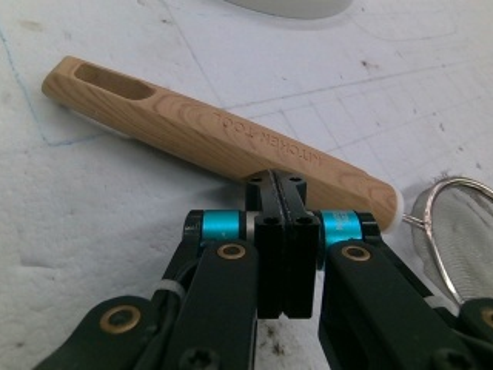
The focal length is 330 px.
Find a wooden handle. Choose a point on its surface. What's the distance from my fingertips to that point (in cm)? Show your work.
Where the fingertips would meet: pixel (270, 203), depth ~ 11.2 cm
Wooden handle: pixel (207, 136), depth ~ 10.5 cm
Forward = object depth - fingertip depth = 10.5 - 11.2 = -0.7 cm
Right of the fingertips ~ -2.1 cm
Down from the fingertips ~ -2.2 cm
Distance = sqrt(forward**2 + right**2 + down**2) = sqrt((-0.7)**2 + (-2.1)**2 + (-2.2)**2) = 3.1 cm
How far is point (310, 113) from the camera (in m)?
0.15
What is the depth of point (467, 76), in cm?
24.4
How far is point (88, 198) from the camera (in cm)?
9.3
